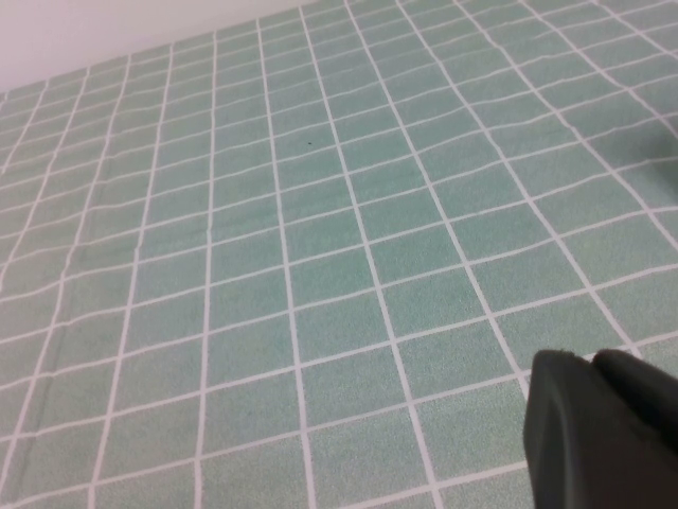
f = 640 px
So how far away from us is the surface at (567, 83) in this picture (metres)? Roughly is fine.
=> 0.51
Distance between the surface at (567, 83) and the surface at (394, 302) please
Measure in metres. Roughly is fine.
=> 0.26
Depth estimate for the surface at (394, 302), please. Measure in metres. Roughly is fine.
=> 0.38
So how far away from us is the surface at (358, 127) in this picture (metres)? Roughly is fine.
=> 0.56
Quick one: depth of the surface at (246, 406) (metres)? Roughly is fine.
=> 0.35
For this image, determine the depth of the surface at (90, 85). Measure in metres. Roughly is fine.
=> 0.83
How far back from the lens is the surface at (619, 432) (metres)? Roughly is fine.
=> 0.08
